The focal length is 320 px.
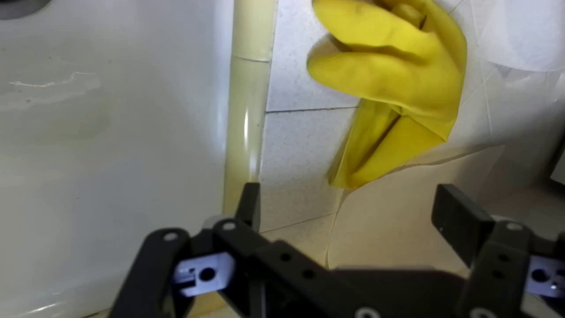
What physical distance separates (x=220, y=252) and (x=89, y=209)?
15.8 centimetres

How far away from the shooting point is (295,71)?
8.86 inches

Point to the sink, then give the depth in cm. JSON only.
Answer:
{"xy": [145, 168], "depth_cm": 22.8}

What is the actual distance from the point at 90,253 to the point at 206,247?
6.69 inches

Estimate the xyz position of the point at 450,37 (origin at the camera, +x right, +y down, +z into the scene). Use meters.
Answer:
(0.130, -0.097, 0.255)

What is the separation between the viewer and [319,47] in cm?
22.5

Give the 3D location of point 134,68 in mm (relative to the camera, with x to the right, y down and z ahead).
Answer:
(-106, -64, 227)

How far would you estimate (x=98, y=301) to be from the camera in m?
0.24

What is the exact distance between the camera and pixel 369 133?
27.8 centimetres

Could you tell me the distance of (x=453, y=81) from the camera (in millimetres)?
253

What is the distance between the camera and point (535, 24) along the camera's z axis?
0.32 m

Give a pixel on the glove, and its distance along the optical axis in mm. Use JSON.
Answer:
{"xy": [397, 77], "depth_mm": 224}

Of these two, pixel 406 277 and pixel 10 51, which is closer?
pixel 406 277

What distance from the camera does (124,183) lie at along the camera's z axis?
8.92 inches

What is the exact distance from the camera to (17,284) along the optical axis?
219 millimetres

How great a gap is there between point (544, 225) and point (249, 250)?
559 millimetres

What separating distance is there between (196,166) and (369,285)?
0.18 meters

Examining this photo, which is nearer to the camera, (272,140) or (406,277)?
(406,277)

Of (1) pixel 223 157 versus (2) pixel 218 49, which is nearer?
(2) pixel 218 49
